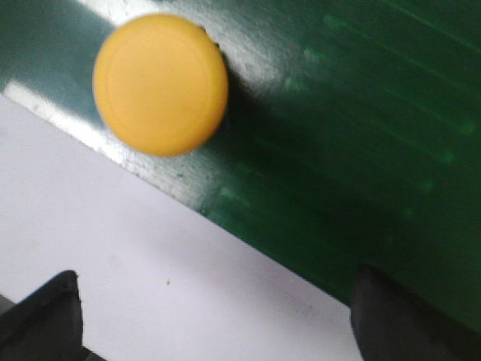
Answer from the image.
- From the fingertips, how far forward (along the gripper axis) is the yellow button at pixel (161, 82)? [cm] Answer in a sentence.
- Only counting the approach direction, the yellow button at pixel (161, 82) is forward of the fingertip plane by 2.3 centimetres.
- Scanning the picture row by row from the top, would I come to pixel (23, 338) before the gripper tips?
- No.
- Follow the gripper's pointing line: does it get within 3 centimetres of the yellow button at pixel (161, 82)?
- no
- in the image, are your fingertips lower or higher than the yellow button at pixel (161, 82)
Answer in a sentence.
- In the image, the fingertips appear lower than the yellow button at pixel (161, 82).
